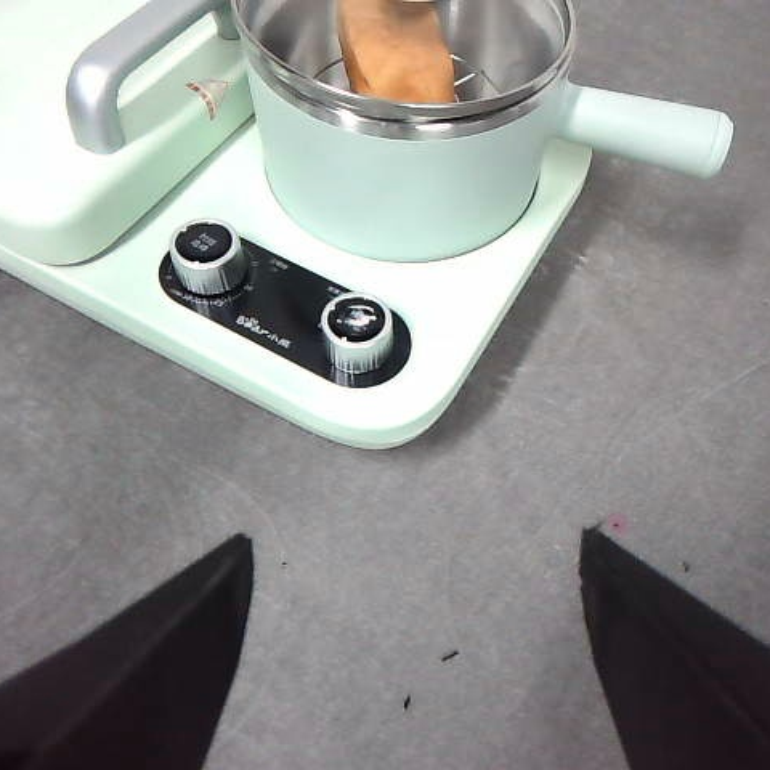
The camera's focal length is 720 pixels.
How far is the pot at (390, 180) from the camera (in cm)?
34.2
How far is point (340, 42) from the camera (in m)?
0.363
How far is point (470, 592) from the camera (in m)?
0.340
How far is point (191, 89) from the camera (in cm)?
38.0
